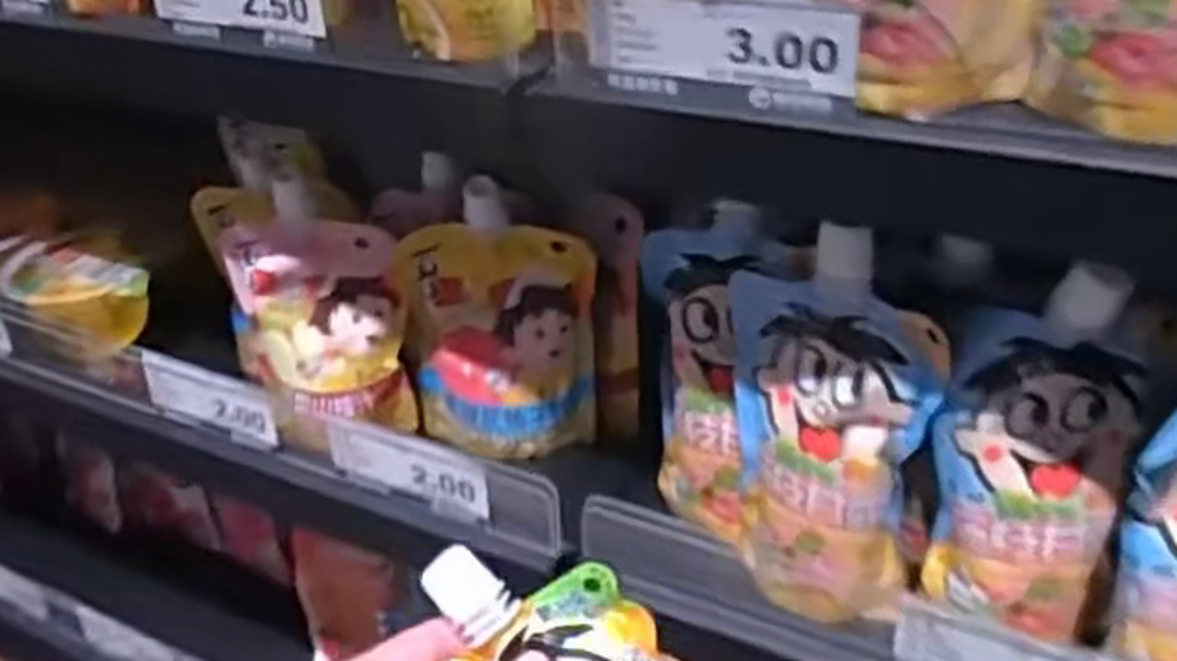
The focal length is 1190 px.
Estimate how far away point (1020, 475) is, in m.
0.412
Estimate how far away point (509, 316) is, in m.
0.561
